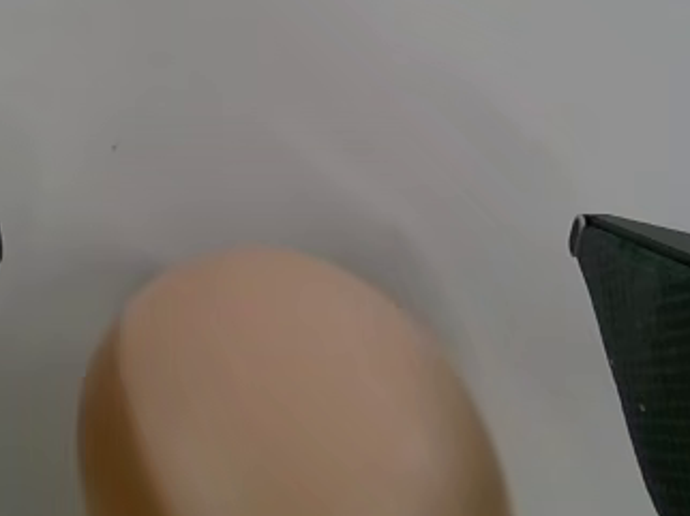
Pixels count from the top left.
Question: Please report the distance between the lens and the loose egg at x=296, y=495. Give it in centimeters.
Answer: 8.2 cm.

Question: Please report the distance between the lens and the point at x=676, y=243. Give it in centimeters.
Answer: 8.8 cm.

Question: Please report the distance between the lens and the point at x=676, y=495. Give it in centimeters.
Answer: 8.5 cm.

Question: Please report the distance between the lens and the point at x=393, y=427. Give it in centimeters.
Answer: 9.0 cm.

